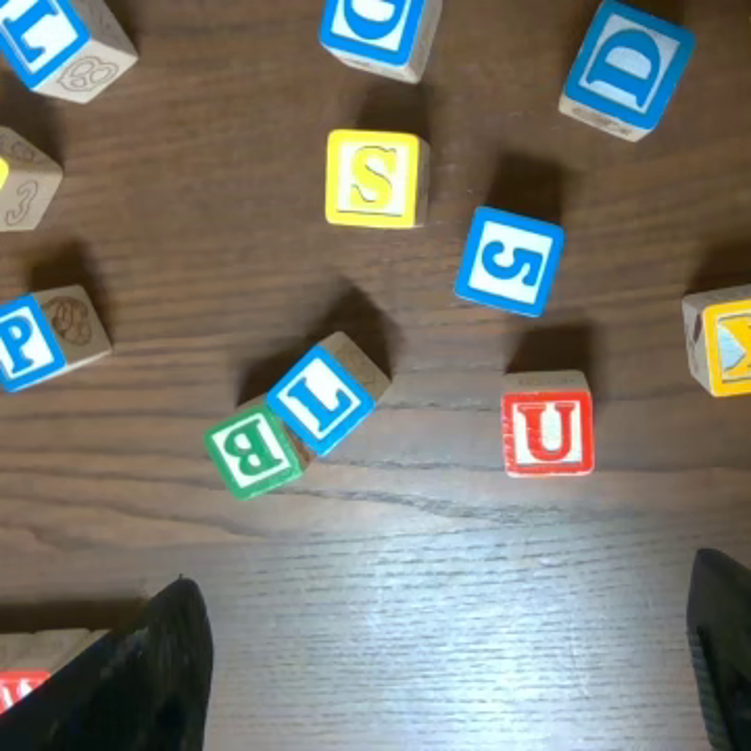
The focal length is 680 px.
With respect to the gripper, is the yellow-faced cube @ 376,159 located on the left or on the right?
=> Left
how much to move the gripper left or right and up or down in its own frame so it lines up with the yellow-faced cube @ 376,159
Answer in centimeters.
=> 1.7cm left; 4.3cm up
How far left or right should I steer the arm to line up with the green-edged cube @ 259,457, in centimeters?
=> 6.2cm left
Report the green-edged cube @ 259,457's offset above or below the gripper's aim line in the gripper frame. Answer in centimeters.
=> 6.0cm down
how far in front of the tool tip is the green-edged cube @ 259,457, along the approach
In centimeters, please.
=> 14.0cm
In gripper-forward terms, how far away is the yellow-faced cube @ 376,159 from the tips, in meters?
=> 0.155m
